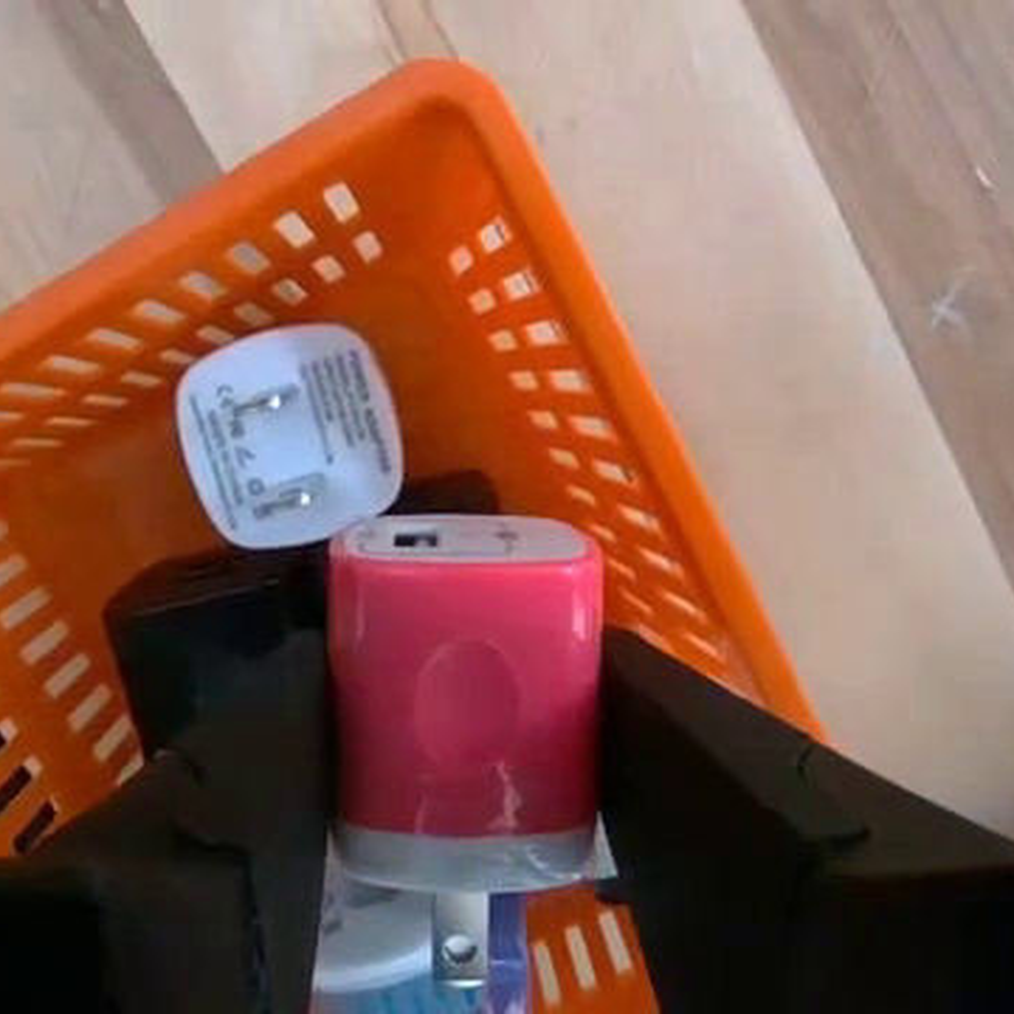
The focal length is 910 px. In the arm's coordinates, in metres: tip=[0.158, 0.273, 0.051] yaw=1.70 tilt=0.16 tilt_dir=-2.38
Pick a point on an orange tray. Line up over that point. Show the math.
Orange tray: at (32, 423)
Spot straight below the gripper: (480, 666)
Gap right in the image ≈ -0.069 m
Gap up in the image ≈ 0.024 m
Image right, in the arm's axes = (cos(yaw), sin(yaw)) = (cos(1.70), sin(1.70)) = (-0.129, 0.992)
Image up, in the arm's axes = (-sin(yaw), cos(yaw)) = (-0.992, -0.129)
Move = gap right × image right + gap up × image up = -0.069 × (-0.129, 0.992) + 0.024 × (-0.992, -0.129) = (-0.015, -0.072) m
New position = tip + move = (0.158, 0.273) + (-0.015, -0.072) = (0.143, 0.201) m
Length of the move = √((-0.015)² + (-0.072)²) = 0.074 m
Lined up before moving (within 0.02 m)? 0.074 ≥ 0.02, so no
